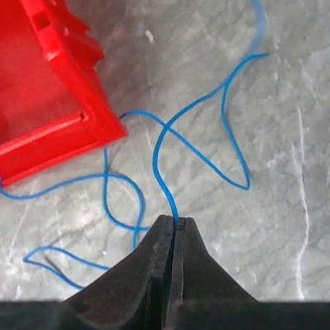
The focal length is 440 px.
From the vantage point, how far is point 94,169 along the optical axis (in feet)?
0.92

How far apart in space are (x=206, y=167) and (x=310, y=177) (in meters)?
0.06

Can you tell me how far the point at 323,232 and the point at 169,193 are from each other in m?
0.10

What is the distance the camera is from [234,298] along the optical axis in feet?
0.25

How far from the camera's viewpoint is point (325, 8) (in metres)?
0.25

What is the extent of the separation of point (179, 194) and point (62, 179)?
0.08 metres

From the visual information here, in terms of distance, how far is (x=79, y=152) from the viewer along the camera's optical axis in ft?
0.81

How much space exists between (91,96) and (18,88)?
8.7 centimetres

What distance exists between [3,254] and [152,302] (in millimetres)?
243

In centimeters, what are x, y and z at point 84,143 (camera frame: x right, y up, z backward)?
(-4.3, 1.2, -24.3)

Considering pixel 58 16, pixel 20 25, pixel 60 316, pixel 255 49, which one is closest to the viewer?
pixel 60 316

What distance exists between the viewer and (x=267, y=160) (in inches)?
10.23

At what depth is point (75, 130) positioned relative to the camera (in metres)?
0.24

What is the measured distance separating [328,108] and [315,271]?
98mm

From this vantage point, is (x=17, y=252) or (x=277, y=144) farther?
(x=17, y=252)

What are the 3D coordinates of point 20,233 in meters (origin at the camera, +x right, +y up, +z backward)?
(-0.094, -0.045, -0.290)

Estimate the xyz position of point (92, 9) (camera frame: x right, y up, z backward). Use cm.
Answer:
(-4.5, 9.6, -27.3)

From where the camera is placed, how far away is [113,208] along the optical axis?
27.8 centimetres

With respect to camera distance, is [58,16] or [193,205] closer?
[58,16]

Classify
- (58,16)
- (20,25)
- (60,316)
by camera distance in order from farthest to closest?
(20,25) > (58,16) > (60,316)

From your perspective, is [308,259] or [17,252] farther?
[17,252]

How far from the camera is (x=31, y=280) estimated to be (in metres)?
0.29

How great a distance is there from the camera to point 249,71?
0.849 feet
